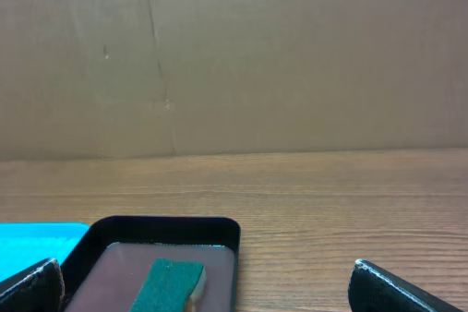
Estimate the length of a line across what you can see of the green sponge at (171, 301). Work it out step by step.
Physical size ≈ 5.6 cm
Opposite edges: (140, 290), (195, 310)
Apparent size = √((195 − 140)² + (310 − 290)²) = 59 px
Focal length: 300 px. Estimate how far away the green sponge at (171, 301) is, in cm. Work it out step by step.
Distance = focal length × physical size ÷ apparent size = 300 × 5.6 ÷ 59 = 28.5 cm
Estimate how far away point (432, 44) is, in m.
0.49
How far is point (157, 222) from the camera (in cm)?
37.8
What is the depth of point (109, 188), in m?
0.55
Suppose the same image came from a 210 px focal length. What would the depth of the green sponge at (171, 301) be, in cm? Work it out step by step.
Distance = focal length × physical size ÷ apparent size = 210 × 5.6 ÷ 59 = 19.9 cm
